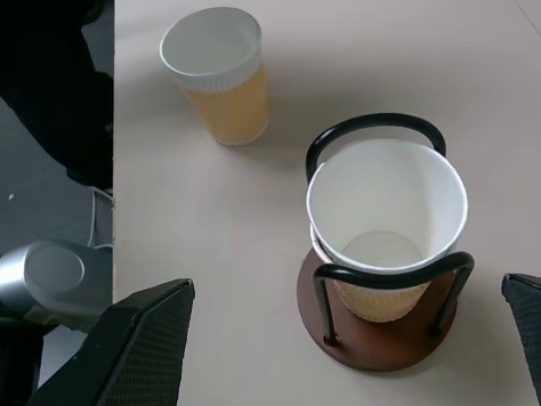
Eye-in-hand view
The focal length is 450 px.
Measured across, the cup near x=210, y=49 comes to 6.6 cm.
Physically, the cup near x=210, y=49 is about 10.3 cm in length.
